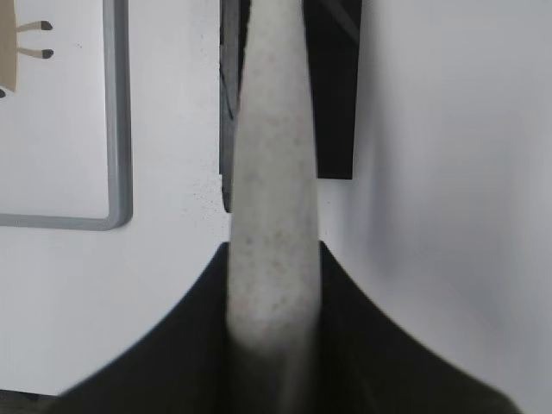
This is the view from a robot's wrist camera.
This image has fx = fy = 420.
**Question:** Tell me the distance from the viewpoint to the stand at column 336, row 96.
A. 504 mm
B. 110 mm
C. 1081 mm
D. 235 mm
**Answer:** D

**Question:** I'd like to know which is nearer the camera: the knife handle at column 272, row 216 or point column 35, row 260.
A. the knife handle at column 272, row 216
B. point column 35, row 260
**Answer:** A

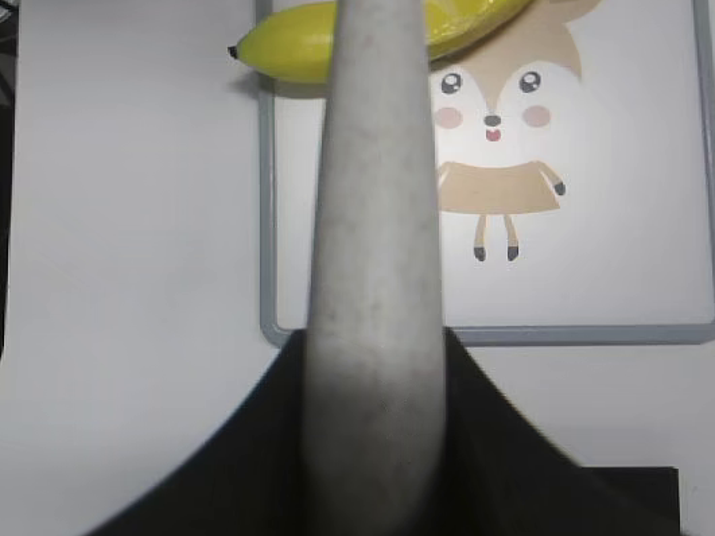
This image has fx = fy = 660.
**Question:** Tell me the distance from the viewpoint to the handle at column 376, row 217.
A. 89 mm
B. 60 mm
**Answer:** A

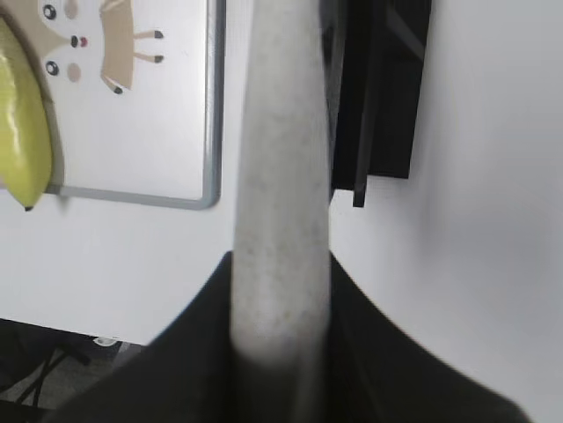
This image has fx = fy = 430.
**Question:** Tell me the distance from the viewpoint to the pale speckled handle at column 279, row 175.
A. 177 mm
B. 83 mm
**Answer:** B

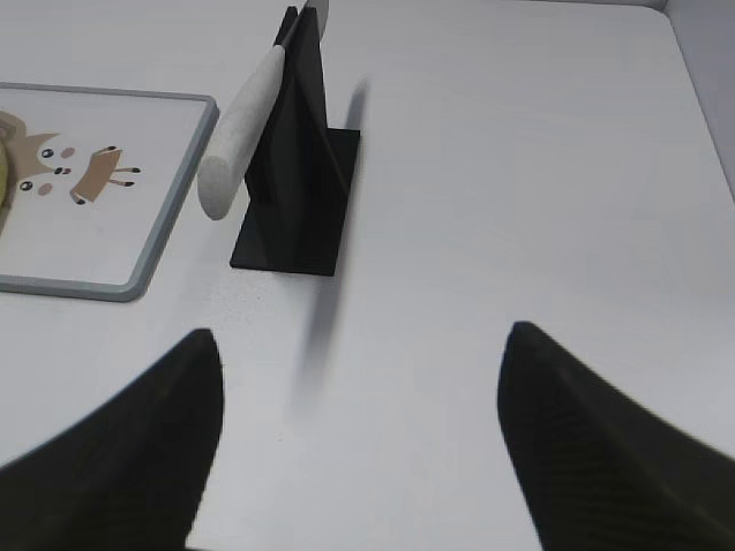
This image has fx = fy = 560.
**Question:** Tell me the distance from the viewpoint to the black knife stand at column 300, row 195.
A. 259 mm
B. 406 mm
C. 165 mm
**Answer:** B

